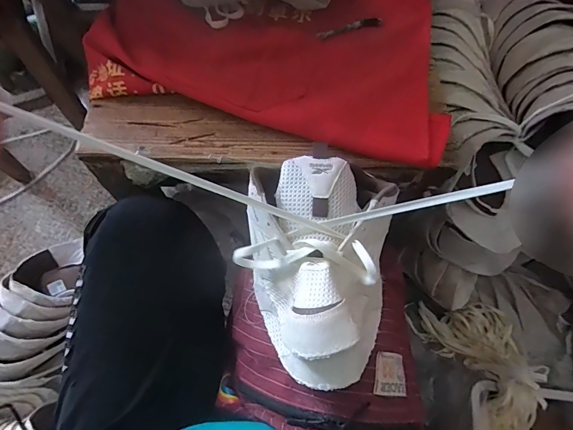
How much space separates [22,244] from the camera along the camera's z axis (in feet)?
2.755

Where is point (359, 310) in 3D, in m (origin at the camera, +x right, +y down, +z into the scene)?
(0.070, 0.091, 0.349)

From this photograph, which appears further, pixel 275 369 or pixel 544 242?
pixel 544 242

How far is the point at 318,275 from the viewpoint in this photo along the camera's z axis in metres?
0.330

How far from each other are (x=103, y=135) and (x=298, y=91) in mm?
225

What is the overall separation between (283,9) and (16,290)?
648 millimetres

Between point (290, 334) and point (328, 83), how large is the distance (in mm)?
284

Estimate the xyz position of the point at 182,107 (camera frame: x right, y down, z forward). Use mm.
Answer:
(-122, -126, 428)

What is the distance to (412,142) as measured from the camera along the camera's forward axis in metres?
0.398

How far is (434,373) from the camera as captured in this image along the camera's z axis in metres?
0.668

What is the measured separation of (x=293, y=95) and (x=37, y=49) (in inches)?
18.17

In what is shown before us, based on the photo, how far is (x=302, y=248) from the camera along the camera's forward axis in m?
0.343

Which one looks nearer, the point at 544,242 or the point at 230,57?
the point at 230,57

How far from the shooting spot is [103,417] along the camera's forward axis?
1.123 feet

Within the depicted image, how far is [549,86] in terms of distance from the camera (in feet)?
1.733

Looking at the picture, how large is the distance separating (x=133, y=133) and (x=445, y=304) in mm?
622

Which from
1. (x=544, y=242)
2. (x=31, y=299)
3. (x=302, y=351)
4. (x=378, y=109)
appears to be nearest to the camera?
(x=302, y=351)

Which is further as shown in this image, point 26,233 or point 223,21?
point 26,233

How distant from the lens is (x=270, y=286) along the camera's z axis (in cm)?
38.2

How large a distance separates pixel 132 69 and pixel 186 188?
0.224m

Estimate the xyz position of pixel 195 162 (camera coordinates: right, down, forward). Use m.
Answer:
(-0.102, -0.059, 0.409)

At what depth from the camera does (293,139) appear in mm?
416

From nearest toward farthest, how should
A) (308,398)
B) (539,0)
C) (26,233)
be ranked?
(308,398)
(539,0)
(26,233)
